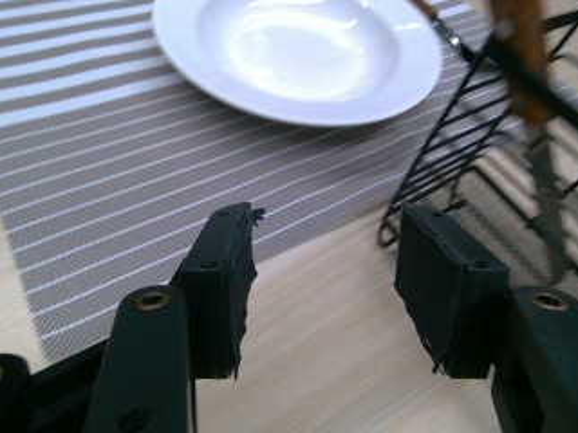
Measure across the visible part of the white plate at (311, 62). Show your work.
Actual span ≈ 18.7 cm
Opposite edges: (172, 63), (441, 63)
Span in the image = 441 - 172 = 269 px
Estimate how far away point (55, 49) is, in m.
0.28
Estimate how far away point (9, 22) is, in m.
0.29
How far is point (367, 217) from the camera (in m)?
0.24
